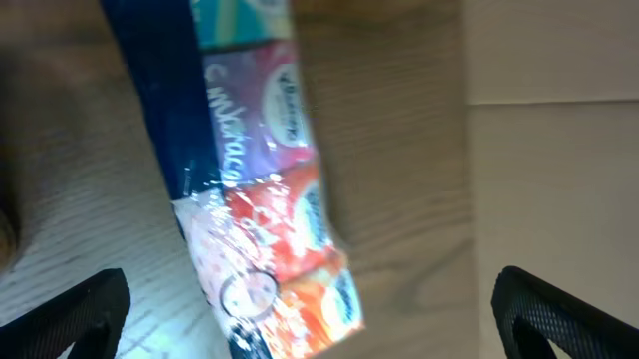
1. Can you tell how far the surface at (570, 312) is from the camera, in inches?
3
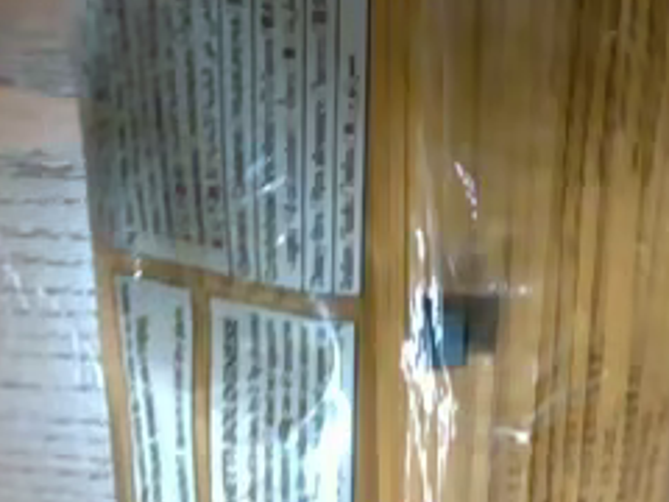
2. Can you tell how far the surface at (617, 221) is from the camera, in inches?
4
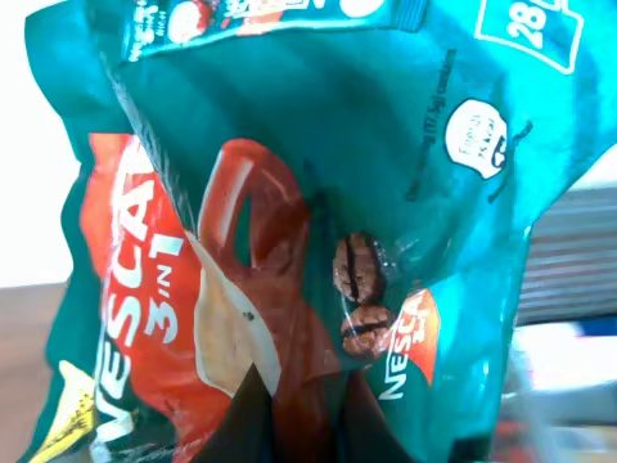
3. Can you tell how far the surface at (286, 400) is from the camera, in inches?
3
